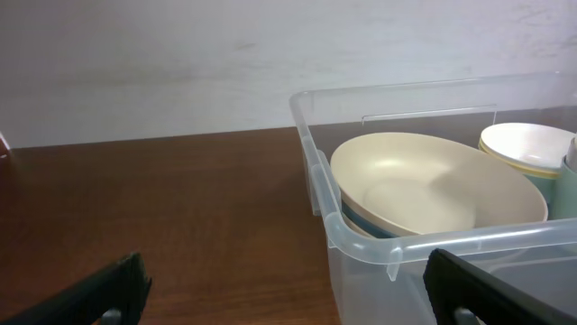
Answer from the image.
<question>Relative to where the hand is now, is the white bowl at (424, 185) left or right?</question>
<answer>right</answer>
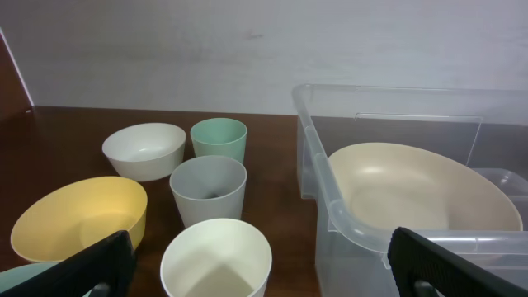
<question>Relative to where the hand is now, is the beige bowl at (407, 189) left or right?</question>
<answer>right</answer>
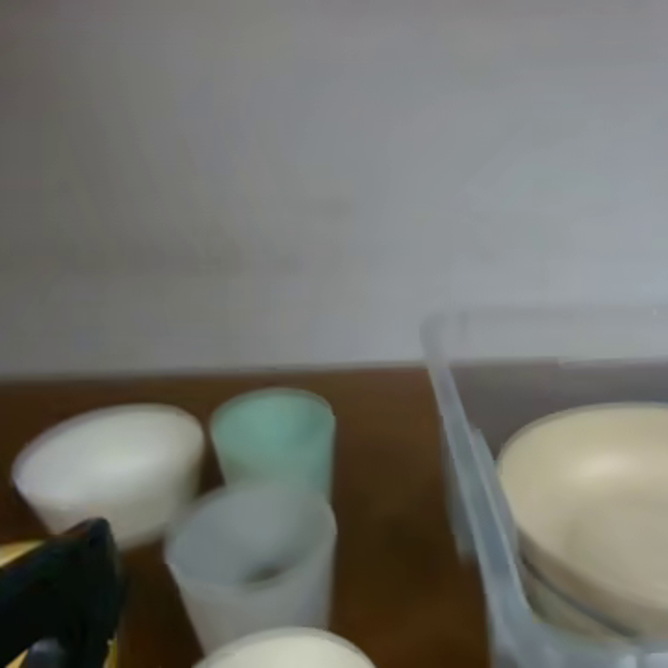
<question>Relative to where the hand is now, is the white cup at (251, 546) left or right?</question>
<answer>left</answer>
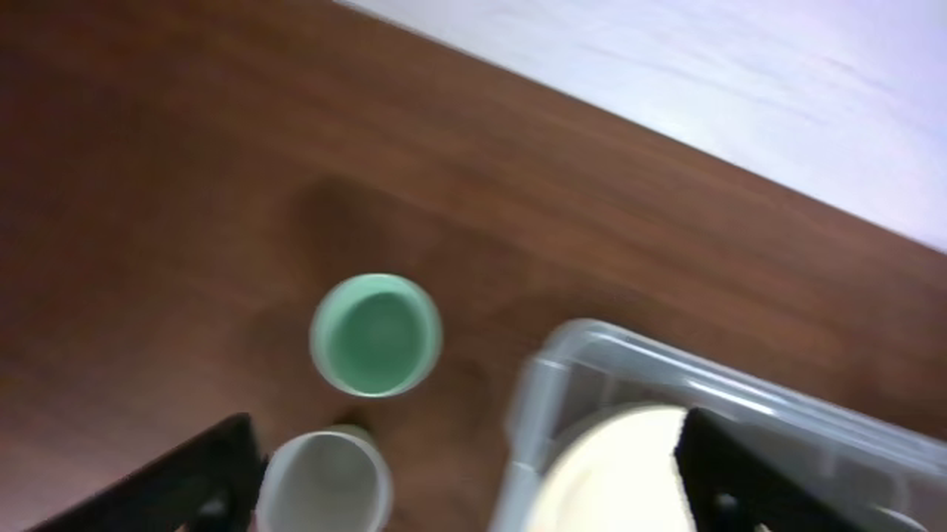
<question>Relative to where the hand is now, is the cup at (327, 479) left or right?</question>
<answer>left</answer>
